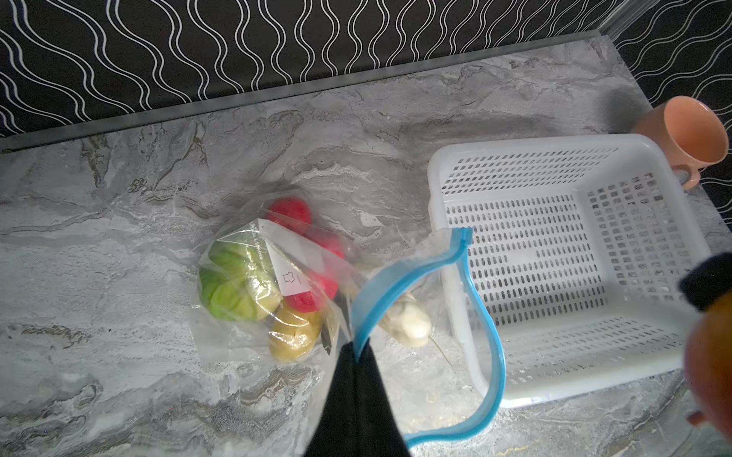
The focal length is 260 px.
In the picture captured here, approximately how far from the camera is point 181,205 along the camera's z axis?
351 mm

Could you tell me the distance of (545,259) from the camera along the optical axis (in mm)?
399

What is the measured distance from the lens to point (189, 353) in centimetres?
30.9

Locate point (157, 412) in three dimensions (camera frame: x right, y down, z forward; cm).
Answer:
(-22.8, 21.1, 29.0)

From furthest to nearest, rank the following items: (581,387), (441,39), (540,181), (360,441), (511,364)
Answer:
(441,39) > (540,181) > (511,364) > (581,387) > (360,441)

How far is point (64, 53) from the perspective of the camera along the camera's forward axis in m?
0.30

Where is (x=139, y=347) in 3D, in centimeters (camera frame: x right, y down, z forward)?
(-26.1, 14.9, 30.3)

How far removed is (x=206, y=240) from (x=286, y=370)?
189mm

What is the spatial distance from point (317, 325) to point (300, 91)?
35.1 cm

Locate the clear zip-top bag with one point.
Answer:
[254,244]

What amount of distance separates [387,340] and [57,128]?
0.55 metres

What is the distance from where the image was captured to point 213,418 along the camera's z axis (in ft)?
0.97

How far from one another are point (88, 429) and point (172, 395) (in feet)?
0.27

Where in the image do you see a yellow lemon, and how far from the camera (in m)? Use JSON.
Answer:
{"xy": [294, 332], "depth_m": 0.274}

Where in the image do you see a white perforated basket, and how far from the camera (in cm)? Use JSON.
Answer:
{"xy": [555, 258], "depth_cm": 40.2}

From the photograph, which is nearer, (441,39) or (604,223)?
(604,223)

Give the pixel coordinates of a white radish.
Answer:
(408, 324)

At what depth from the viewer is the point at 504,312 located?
0.37 m

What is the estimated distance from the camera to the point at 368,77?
0.47 metres

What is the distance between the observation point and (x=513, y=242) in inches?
15.76

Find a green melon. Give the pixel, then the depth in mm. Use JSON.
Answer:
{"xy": [233, 284], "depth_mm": 266}

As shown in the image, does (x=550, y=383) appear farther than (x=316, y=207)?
No
